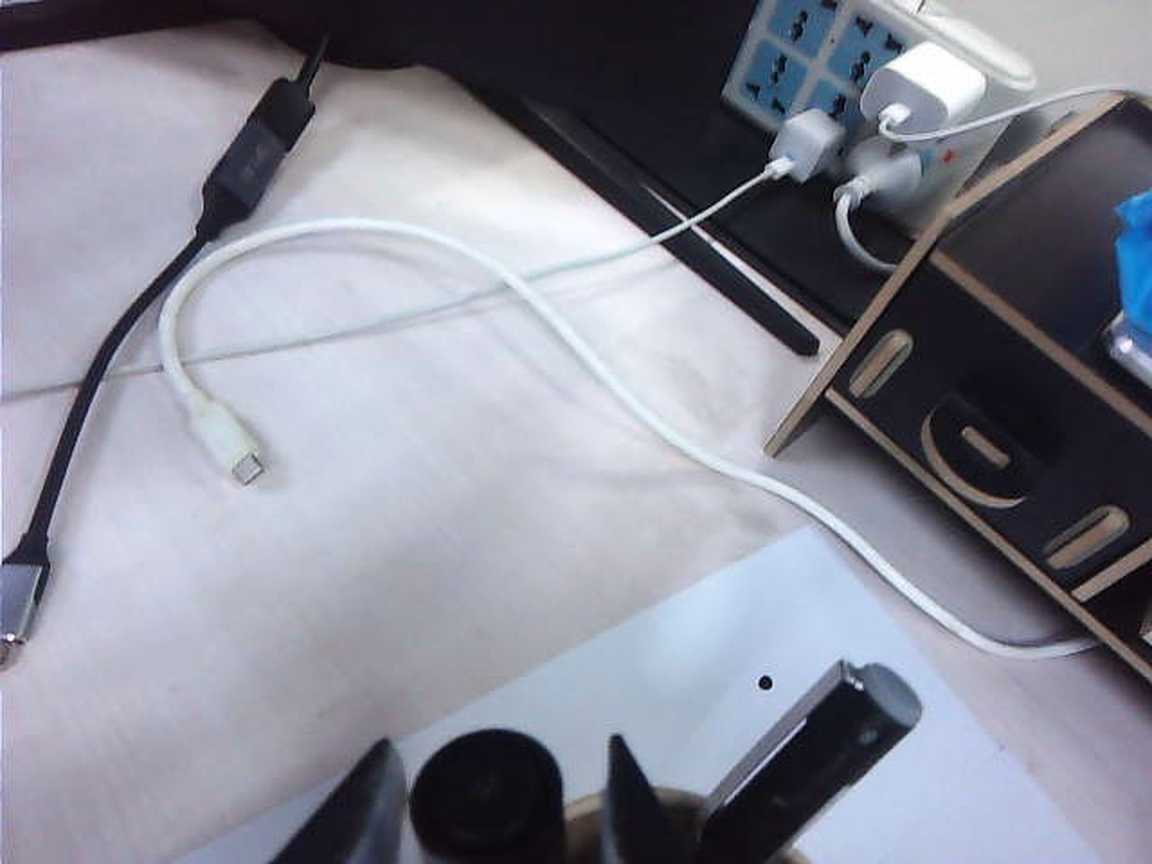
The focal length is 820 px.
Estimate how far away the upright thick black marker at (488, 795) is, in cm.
9.8
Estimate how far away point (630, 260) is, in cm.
38.4
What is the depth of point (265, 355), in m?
0.29
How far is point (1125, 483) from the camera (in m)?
0.24
